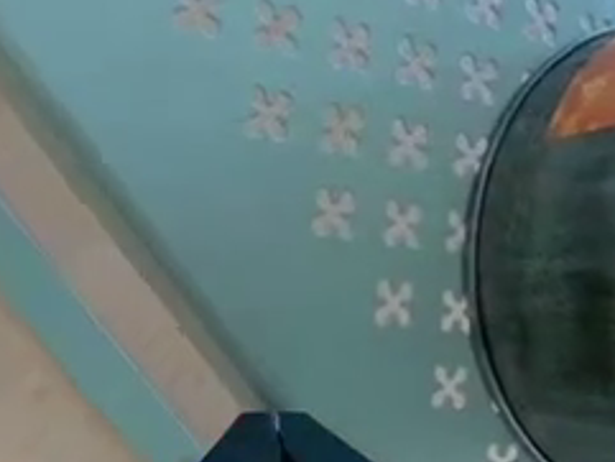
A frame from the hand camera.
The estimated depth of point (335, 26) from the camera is 123mm.
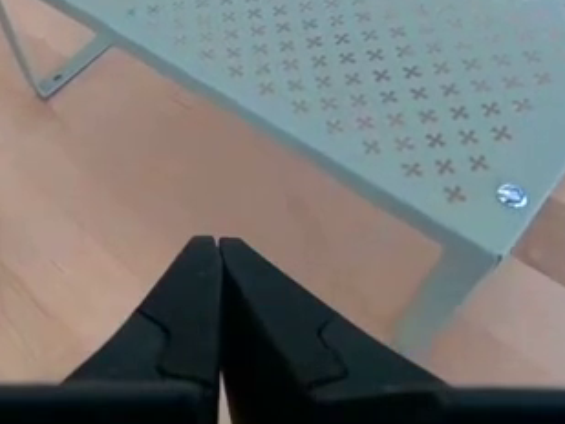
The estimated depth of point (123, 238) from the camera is 358mm.
